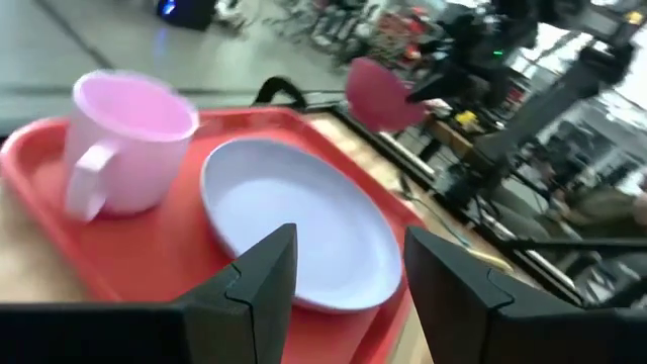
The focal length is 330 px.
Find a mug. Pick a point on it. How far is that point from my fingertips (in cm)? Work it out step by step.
Where the fingertips would meet: pixel (356, 242), depth ≈ 11.0 cm
Mug: pixel (127, 142), depth ≈ 22.8 cm
Ahead = object depth - fingertip depth = 22.8 - 11.0 = 11.8 cm
Right of the fingertips ≈ -14.9 cm
Down from the fingertips ≈ -4.9 cm
Straight-line distance = sqrt(ahead^2 + right^2 + down^2) = sqrt(11.8^2 + (-14.9)^2 + (-4.9)^2) = 19.6 cm
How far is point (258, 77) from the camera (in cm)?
347.5
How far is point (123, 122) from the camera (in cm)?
28.8
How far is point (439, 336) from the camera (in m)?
0.081
